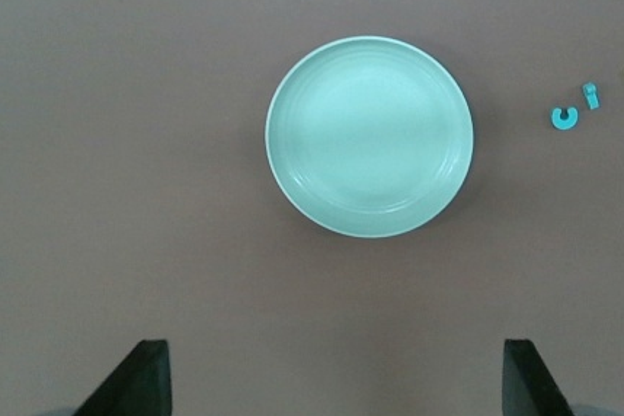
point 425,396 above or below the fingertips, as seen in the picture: below
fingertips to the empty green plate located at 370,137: 0.40 m
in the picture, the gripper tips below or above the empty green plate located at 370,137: below
